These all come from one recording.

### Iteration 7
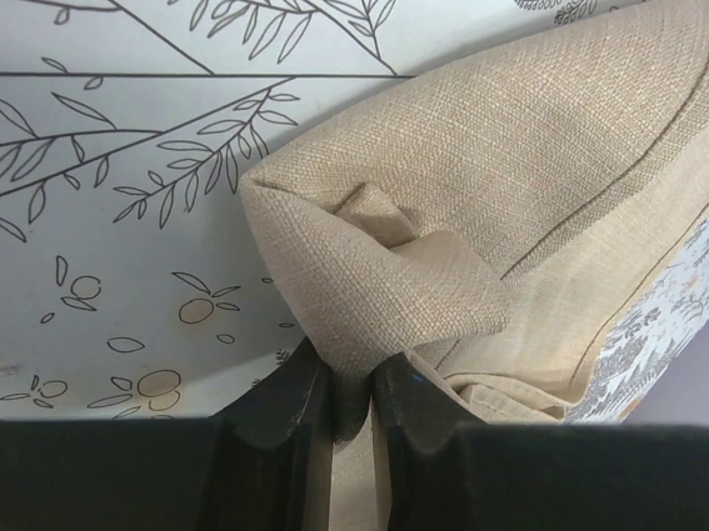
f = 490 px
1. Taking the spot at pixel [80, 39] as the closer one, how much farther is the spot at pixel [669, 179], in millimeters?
149 millimetres
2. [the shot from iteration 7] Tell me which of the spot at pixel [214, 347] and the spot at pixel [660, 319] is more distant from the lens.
the spot at pixel [660, 319]
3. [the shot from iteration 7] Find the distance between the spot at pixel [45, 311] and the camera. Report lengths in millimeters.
99 millimetres

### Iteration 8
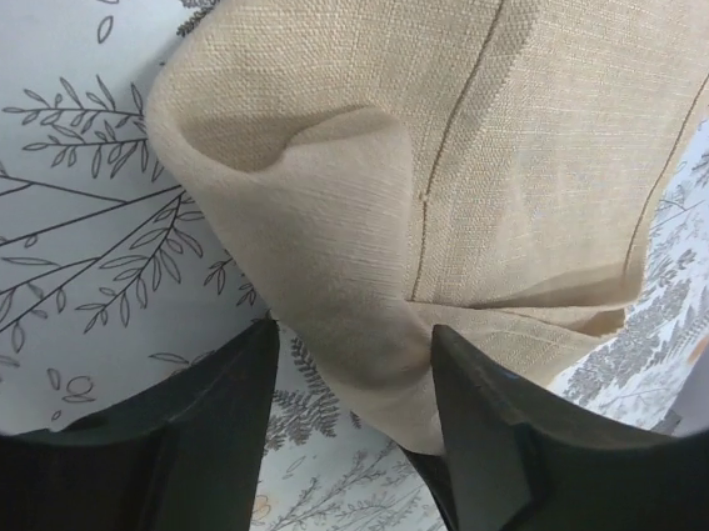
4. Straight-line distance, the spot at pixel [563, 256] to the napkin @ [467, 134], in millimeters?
107 millimetres
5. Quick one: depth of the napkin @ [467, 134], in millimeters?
149 millimetres
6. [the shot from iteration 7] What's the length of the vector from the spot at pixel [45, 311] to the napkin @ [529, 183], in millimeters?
125 millimetres

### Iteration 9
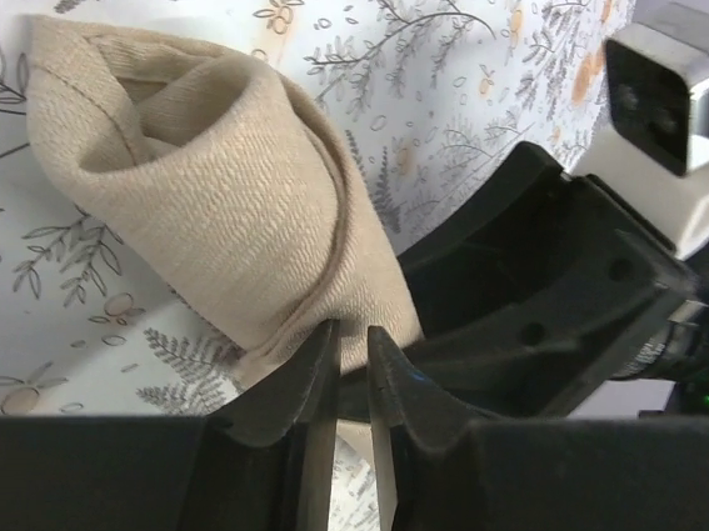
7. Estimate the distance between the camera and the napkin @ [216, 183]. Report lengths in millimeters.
105 millimetres
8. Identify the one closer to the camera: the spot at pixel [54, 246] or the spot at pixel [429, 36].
the spot at pixel [54, 246]
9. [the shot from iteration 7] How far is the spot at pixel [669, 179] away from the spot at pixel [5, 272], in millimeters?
254 millimetres
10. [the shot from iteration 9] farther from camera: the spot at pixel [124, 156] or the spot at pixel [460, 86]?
the spot at pixel [460, 86]
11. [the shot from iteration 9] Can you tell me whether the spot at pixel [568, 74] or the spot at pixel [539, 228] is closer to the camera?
the spot at pixel [539, 228]
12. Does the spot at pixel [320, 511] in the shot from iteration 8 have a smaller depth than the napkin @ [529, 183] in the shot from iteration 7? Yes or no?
no
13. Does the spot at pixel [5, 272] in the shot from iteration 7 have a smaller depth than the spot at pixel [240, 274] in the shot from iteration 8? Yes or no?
yes
